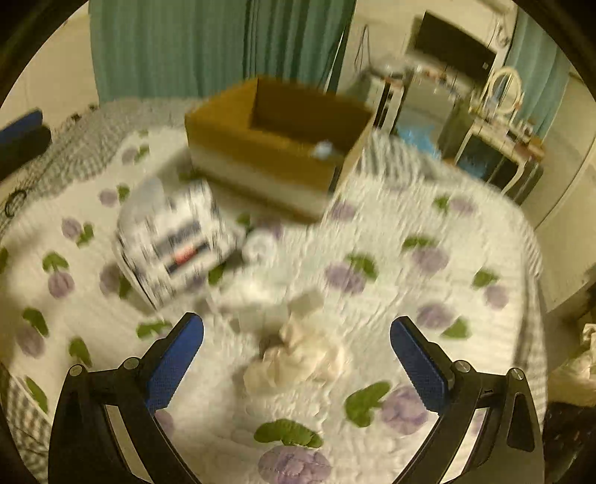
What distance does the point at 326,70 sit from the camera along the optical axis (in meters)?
1.54

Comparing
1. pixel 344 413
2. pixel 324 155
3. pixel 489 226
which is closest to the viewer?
pixel 344 413

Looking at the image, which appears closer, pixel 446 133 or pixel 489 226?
pixel 489 226

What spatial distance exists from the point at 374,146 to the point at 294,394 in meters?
0.45

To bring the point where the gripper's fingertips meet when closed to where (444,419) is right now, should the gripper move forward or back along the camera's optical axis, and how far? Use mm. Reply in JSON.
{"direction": "back", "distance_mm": 85}

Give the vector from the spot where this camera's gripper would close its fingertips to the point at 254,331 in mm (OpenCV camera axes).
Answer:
(-43, 44, 84)

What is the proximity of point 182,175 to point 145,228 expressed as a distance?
0.18 m

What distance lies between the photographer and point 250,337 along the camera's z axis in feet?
0.70

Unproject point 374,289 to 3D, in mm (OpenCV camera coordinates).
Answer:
(87, 44, 245)

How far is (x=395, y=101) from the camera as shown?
1268 millimetres

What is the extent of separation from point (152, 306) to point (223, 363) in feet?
0.28

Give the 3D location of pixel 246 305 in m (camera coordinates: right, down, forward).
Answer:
(-0.047, 0.052, 0.208)

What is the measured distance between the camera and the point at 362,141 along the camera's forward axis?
0.27 metres

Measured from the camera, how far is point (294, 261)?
267mm

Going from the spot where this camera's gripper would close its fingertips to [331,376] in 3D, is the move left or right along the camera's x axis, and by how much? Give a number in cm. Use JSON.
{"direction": "right", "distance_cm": 2.8}

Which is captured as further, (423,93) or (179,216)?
(423,93)

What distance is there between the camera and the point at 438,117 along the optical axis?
126.7 centimetres

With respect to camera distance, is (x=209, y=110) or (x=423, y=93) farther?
(x=423, y=93)

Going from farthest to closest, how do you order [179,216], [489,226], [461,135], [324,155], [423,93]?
[461,135] → [423,93] → [324,155] → [489,226] → [179,216]

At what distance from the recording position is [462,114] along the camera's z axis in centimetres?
128.7

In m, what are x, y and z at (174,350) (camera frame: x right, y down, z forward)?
(-0.050, 0.041, 0.078)

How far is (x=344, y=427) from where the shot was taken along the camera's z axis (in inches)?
5.40

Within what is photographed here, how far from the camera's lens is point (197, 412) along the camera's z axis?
152 mm

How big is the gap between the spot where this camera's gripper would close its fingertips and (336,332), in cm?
10.9

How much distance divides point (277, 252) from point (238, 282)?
7.7cm

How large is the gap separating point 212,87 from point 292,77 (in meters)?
0.76

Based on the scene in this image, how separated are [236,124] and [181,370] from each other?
38.3 cm
